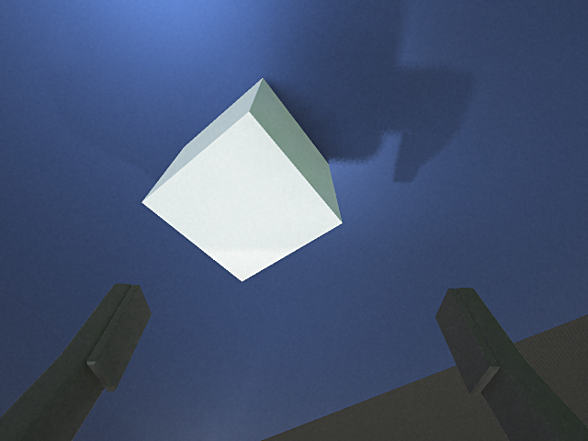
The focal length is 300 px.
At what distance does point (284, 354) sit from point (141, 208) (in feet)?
0.483

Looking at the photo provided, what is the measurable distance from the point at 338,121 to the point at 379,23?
0.036 m

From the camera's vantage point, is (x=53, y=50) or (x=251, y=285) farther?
(x=251, y=285)

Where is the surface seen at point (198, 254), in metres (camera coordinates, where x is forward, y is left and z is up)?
(0.165, 0.052, -0.019)

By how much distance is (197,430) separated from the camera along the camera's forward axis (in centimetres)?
30.4

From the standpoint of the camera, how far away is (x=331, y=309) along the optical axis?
0.631 feet

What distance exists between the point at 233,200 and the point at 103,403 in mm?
290

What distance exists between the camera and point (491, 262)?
169 millimetres

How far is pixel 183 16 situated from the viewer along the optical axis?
0.332ft

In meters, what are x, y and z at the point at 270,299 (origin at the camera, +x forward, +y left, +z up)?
(0.186, 0.015, -0.049)

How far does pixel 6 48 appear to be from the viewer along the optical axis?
10.6 centimetres

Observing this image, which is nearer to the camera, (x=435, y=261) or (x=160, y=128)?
(x=160, y=128)

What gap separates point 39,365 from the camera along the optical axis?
230mm

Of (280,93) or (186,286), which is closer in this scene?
(280,93)

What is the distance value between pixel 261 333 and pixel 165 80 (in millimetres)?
165

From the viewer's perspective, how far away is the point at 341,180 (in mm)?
138

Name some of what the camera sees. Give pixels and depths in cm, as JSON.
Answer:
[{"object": "cube", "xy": [248, 186], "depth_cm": 8.9}]

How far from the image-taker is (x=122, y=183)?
0.138m
